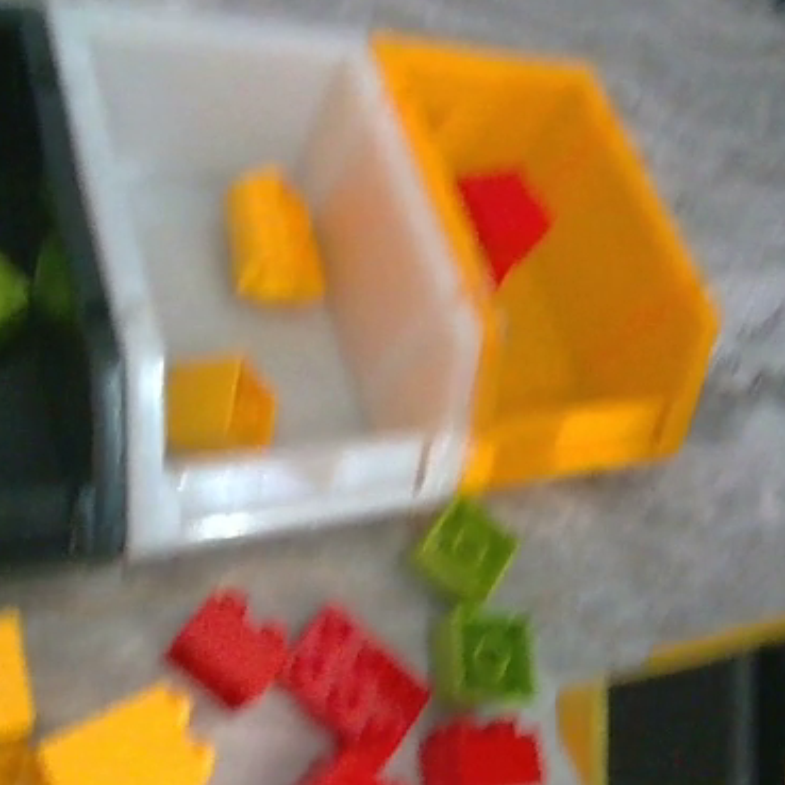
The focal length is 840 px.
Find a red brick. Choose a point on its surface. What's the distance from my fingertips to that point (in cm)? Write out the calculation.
Where the fingertips would meet: at (373, 751), depth ≈ 9.3 cm
Red brick: at (507, 215), depth ≈ 33.6 cm
Forward = object depth - fingertip depth = 33.6 - 9.3 = 24.3 cm
Right of the fingertips ≈ 5.7 cm
Down from the fingertips ≈ -12.4 cm
Total distance = √(forward² + right² + down²) = √(24.3² + 5.7² + (-12.4)²) = 27.9 cm
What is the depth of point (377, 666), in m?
0.281
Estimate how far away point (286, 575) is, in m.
0.305
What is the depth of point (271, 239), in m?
0.325
